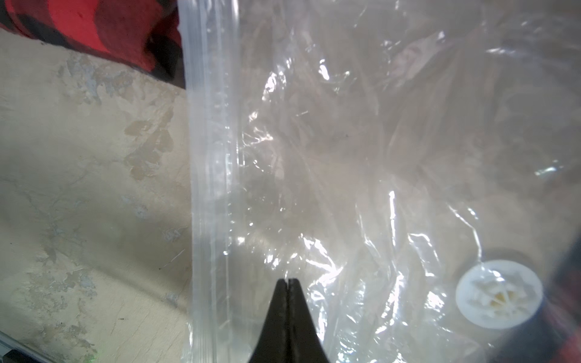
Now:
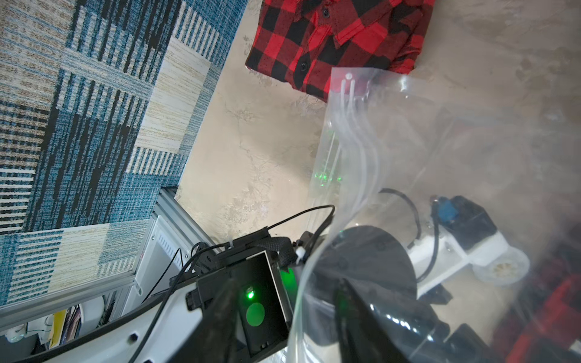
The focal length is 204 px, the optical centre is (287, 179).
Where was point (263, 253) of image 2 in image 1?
moved
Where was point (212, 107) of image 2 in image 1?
out of view
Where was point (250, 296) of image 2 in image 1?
out of view
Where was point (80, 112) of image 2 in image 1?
out of view
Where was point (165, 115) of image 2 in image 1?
out of view
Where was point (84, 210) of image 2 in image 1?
out of view
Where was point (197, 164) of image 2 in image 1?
out of view
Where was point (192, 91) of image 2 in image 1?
out of view
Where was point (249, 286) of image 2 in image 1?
out of view
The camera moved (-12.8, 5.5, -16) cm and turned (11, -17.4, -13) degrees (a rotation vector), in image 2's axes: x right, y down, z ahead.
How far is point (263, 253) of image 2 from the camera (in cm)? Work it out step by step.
Match in image 1: it moved, so can't triangulate
Depth by eye ~ 16.6 cm
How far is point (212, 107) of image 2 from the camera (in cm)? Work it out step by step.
Match in image 1: out of view, so can't triangulate
Depth by eye ~ 52.0 cm
